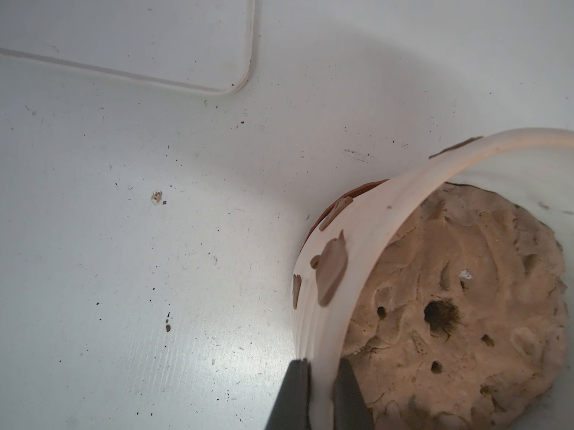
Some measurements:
* **the white board @ (126, 37) distance from viewpoint:** 21.9cm
* **estimated depth of the point at (394, 399):** 12.9cm
* **estimated depth of the point at (178, 406):** 21.7cm
